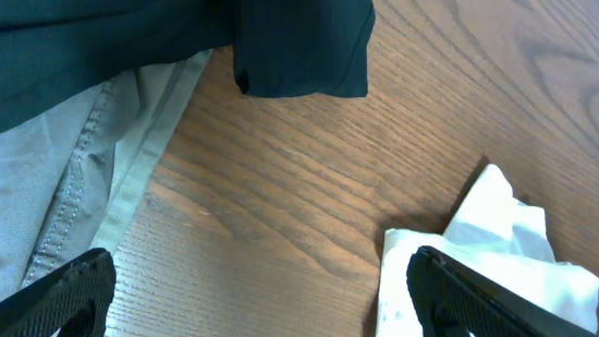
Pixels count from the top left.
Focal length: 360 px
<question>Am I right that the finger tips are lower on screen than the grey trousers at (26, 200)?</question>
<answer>yes</answer>
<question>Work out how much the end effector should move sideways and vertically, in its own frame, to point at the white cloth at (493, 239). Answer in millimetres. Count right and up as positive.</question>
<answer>+195, -133</answer>
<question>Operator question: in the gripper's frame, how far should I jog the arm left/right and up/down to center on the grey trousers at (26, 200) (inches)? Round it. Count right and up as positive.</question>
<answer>-4, -1</answer>
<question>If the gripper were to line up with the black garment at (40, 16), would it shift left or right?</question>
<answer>left</answer>
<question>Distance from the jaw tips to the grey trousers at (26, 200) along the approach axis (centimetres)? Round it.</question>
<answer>7</answer>
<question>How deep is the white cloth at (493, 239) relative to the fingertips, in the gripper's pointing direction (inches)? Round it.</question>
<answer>6</answer>
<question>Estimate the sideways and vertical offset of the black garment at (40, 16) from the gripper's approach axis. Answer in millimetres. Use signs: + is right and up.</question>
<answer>-99, +53</answer>
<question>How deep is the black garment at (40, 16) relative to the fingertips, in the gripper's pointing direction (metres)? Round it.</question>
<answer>0.09</answer>
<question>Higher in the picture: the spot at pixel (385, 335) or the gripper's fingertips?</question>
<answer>the gripper's fingertips</answer>
